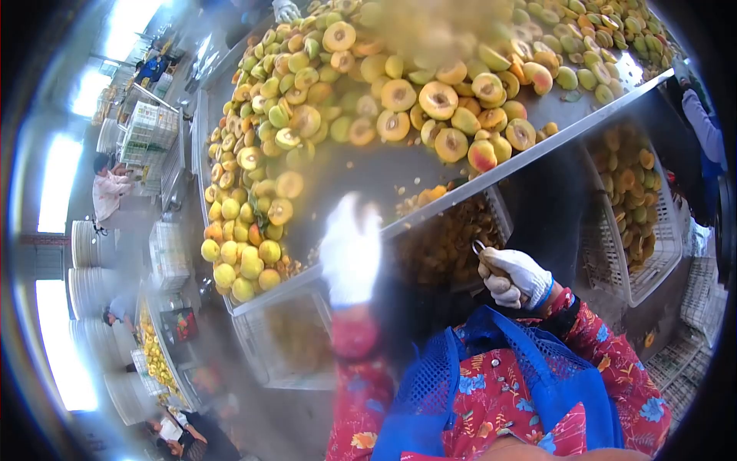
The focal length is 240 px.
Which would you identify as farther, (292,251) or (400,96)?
(292,251)

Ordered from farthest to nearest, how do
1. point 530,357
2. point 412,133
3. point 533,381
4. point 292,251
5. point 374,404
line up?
point 292,251 → point 412,133 → point 374,404 → point 530,357 → point 533,381

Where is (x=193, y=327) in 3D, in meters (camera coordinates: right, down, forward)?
(-1.619, 0.851, 1.501)

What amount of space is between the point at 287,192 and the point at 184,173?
177.7 cm

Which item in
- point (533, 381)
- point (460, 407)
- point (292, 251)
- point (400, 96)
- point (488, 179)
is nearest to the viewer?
point (533, 381)

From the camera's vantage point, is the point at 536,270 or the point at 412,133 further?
the point at 412,133

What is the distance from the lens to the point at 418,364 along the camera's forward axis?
27.8cm

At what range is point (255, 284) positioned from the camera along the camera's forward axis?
56.2cm

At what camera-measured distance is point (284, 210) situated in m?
0.529

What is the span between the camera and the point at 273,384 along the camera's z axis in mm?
745

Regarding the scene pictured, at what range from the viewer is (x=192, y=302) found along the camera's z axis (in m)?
1.570

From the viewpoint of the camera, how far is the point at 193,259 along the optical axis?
1.526 m

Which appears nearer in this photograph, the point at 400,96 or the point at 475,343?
the point at 475,343

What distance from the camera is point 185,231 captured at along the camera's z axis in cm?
163.2

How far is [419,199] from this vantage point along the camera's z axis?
0.431 meters

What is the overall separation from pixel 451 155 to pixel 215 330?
6.457 feet

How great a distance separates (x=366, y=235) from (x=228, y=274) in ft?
1.428

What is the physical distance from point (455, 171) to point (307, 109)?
0.349 metres

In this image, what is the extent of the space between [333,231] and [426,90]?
0.978 feet

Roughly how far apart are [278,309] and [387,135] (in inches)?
35.36

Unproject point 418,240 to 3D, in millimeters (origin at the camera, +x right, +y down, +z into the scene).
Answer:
(117, 23, 632)

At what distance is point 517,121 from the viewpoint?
342mm

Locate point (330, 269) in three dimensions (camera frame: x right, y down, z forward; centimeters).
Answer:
(-6.4, 5.3, 32.5)
